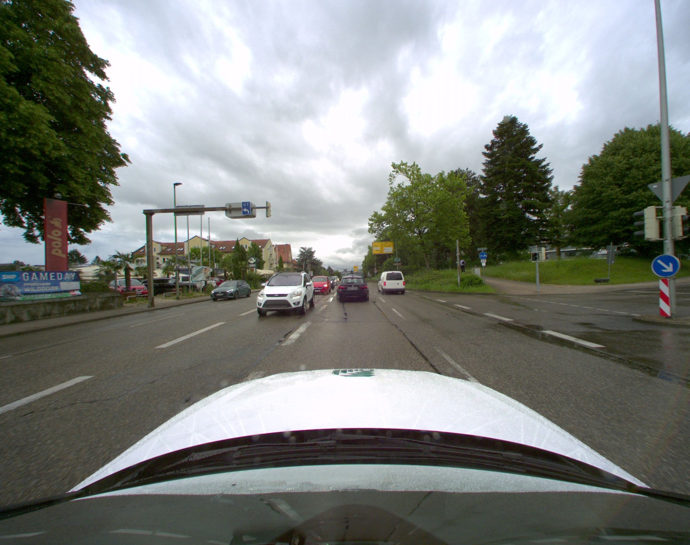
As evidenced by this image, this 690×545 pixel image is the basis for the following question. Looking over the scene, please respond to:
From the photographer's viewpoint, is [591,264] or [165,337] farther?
[591,264]

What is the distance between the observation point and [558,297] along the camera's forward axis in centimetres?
1394

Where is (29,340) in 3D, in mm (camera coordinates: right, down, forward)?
(-9154, 1964, 7388)

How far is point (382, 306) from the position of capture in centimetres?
1197

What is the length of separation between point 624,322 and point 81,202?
939 inches

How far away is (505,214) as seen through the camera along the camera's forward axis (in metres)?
33.8

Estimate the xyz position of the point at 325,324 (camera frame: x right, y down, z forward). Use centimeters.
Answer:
(-74, 163, 795)

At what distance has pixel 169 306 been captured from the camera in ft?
51.0

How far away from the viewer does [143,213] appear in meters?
14.8

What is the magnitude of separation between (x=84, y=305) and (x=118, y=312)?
148cm

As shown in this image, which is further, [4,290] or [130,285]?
[130,285]

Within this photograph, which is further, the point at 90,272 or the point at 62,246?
the point at 90,272

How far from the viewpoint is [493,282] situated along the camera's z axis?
22.8m

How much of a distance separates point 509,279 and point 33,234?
36.5 m

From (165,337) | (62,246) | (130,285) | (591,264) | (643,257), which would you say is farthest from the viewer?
(643,257)

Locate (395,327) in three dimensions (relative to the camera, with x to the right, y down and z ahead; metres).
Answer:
(1.30, 1.59, 7.38)

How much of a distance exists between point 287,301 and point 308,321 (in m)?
1.51

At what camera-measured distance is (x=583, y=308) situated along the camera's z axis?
9.60 m

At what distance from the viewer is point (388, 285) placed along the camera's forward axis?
19114 mm

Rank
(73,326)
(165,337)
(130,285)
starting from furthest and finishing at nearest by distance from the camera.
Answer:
(130,285) > (73,326) > (165,337)

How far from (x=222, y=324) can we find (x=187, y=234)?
1796 centimetres

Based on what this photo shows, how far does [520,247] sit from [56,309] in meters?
45.6

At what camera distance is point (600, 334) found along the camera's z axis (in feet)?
19.5
